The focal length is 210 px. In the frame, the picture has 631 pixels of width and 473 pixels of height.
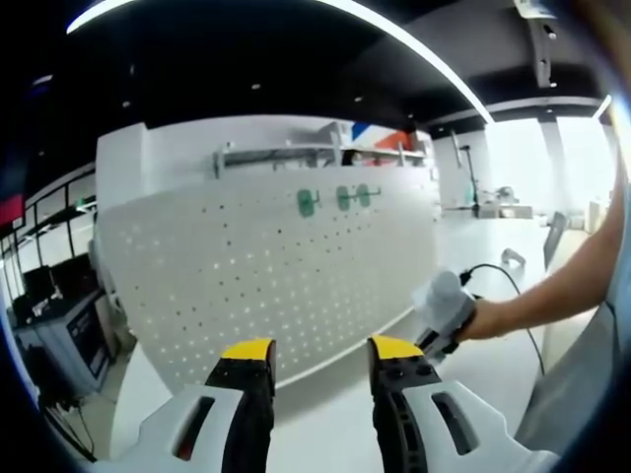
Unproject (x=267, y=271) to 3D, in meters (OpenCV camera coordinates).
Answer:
(-0.076, 0.045, 0.304)

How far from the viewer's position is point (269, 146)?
217.2 cm

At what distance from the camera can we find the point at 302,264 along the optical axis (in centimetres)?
33.2

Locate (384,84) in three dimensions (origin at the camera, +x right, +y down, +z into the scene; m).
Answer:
(0.952, -2.288, 2.309)

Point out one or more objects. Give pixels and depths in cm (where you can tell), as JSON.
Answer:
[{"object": "white pegboard mounting plate", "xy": [266, 267], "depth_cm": 30.3}, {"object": "black cable", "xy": [505, 271]}]

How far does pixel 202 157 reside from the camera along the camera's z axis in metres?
2.24

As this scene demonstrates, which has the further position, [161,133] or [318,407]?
[161,133]

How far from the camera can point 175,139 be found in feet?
6.60

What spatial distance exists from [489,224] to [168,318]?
187.0 centimetres

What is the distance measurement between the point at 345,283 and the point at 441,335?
0.656 ft

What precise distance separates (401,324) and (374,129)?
4.08 metres

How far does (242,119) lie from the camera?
2430 mm

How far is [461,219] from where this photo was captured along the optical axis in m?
1.63

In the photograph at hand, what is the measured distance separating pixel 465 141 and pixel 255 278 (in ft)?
18.16

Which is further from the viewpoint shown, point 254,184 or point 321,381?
point 321,381

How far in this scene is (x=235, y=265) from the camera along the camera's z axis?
10.94 inches

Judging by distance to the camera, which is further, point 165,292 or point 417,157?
point 417,157

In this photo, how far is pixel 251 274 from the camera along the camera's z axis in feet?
0.96
